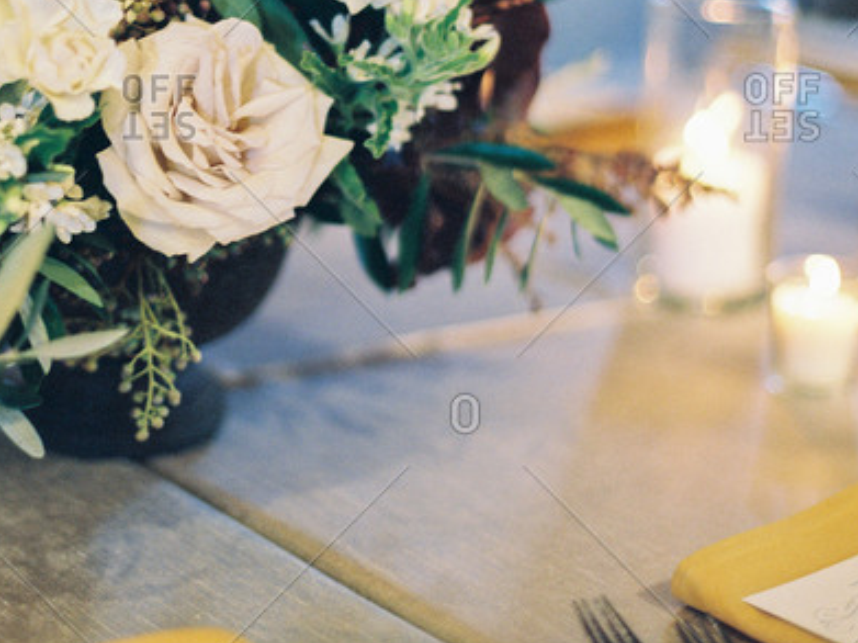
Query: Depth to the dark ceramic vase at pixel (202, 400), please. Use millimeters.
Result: 825 mm.
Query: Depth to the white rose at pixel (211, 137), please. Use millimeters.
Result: 696 mm.
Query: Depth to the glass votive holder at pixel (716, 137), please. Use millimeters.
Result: 985 mm.
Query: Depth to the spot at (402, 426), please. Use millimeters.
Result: 835 mm.
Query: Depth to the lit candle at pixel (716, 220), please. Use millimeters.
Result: 978 mm.
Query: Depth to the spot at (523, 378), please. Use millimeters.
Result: 887 mm.
